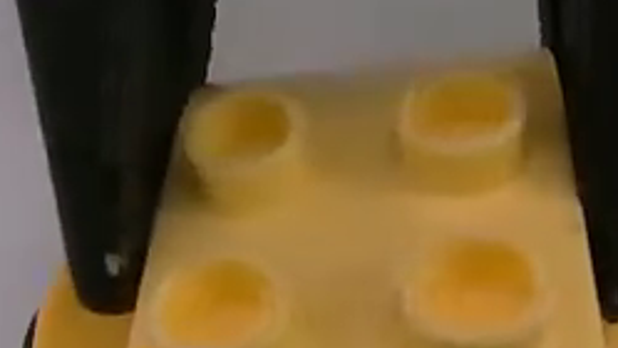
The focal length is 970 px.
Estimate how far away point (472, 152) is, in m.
0.070
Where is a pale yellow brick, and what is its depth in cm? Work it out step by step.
Position in the image: (373, 299)
Edges: (129, 340), (594, 297)
Size in pixels = sqrt((594 - 129)**2 + (340 - 297)**2) = 467 px
Real size ~ 3.2 cm
Distance from the camera = focal length * real size / size in pixels = 970 * 3.2 / 467 = 6.6 cm
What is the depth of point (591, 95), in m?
0.066
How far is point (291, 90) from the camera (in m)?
0.080
